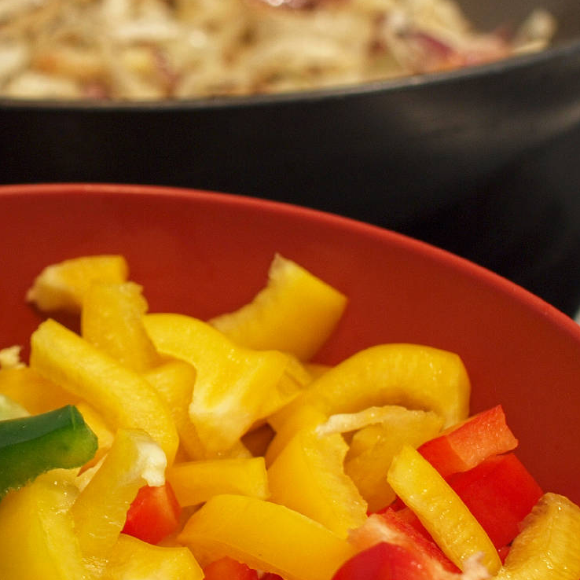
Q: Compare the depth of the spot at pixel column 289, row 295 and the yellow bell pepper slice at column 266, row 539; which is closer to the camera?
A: the yellow bell pepper slice at column 266, row 539
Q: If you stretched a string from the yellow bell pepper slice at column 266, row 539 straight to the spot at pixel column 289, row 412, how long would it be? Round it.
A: about 5 centimeters
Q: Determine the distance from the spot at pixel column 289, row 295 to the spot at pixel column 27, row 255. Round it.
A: about 7 centimeters
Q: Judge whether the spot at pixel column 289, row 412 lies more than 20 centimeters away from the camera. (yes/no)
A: yes
